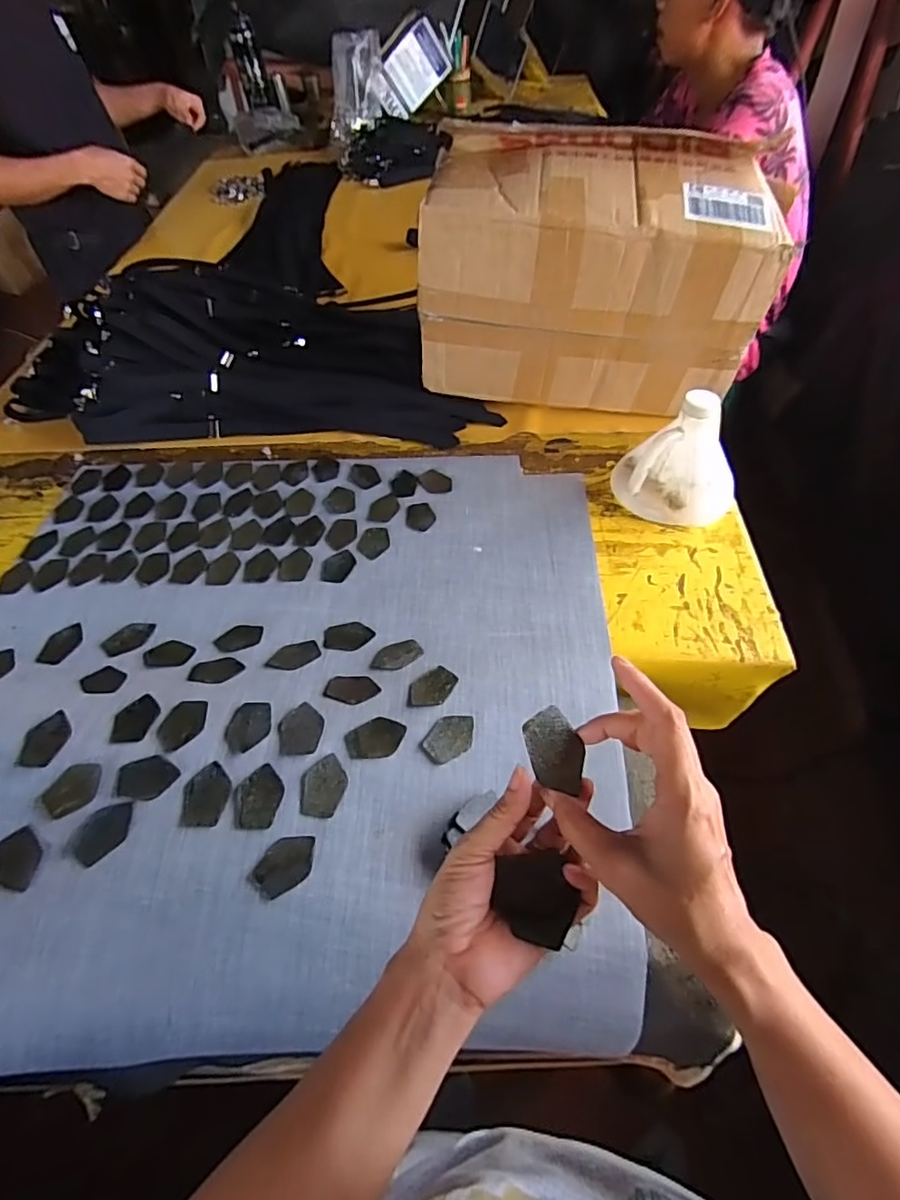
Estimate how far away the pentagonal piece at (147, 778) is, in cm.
50.5
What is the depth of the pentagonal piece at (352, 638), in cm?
63.5
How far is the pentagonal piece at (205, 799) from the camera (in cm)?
49.7
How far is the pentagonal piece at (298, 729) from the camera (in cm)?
53.6
